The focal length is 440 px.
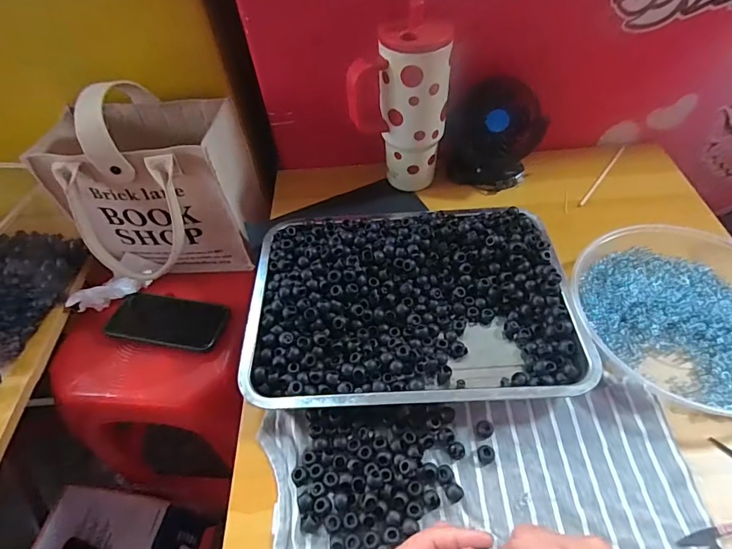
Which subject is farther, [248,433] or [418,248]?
[418,248]

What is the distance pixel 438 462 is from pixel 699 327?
308 mm

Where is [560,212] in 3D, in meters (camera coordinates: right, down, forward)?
(0.264, -0.085, 0.596)

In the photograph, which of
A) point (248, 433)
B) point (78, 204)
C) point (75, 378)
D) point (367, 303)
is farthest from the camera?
point (75, 378)

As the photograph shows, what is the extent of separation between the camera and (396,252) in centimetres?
50.3

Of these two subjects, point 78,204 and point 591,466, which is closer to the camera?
point 591,466

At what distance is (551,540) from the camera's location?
0.921 ft

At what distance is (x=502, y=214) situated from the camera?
21.12 inches

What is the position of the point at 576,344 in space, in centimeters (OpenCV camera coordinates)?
(20.7, 6.9, 43.2)

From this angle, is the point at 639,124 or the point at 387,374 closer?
the point at 387,374

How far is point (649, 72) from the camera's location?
602mm

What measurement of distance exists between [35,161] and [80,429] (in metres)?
0.357

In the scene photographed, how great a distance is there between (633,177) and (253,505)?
2.089 ft

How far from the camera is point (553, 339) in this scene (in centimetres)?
44.7

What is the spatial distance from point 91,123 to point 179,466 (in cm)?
76.5

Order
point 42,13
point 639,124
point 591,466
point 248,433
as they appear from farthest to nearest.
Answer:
point 42,13 > point 639,124 > point 248,433 > point 591,466

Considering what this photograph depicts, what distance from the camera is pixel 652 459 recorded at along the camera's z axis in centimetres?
39.3

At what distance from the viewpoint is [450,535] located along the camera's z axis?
319mm

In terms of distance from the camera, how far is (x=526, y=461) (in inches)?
15.77

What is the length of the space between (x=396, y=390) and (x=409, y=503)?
0.321 ft

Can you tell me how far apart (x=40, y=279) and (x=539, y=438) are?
65.6cm

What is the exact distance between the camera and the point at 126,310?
2.235 feet

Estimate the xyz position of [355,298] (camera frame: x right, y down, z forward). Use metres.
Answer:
(-0.011, 0.026, 0.486)
